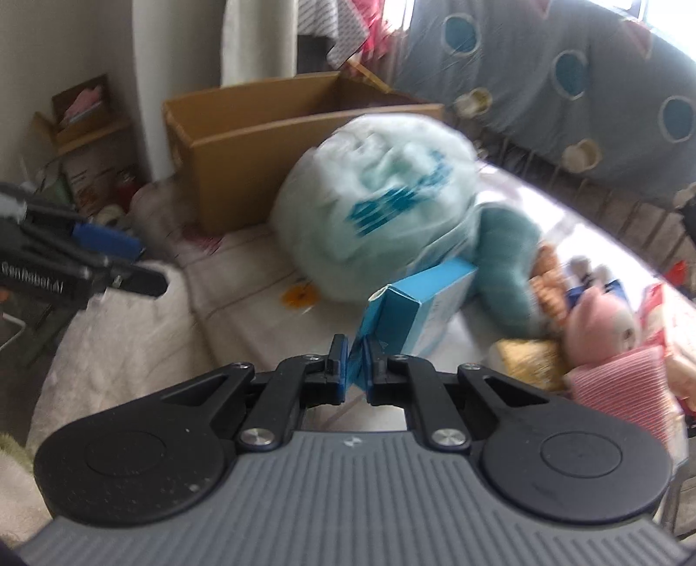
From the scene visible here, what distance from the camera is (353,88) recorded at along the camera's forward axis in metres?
0.605

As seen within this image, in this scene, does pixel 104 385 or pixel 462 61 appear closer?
pixel 104 385

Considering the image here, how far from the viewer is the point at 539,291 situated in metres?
0.271

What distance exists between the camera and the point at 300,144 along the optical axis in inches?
14.16

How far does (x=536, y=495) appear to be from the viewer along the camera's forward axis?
0.037 m

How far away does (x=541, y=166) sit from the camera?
134.3 cm

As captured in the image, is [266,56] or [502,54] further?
[502,54]

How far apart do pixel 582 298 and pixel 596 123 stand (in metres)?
1.300

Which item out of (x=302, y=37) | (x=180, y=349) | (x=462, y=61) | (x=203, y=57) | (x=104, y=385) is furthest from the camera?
(x=462, y=61)

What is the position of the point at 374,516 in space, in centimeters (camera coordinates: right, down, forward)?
(0.3, 3.7, 3.8)

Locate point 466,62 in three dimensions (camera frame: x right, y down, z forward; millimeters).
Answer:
(549, -992, 1282)

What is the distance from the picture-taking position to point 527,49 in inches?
41.34

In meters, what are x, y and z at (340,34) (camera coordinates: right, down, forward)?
(-0.054, -0.981, 1.120)

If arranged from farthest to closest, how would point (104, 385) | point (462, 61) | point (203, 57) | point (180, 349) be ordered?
point (462, 61)
point (203, 57)
point (180, 349)
point (104, 385)

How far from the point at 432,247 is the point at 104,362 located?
0.305 m

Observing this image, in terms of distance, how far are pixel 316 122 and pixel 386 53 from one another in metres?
1.729

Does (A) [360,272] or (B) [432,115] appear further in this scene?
(B) [432,115]

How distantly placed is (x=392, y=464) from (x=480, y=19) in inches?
66.79

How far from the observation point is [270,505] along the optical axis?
0.039m

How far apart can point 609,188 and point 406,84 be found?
1.180 metres

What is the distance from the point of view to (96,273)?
0.425 feet

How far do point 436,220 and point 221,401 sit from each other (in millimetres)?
227

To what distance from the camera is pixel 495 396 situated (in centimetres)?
7.0
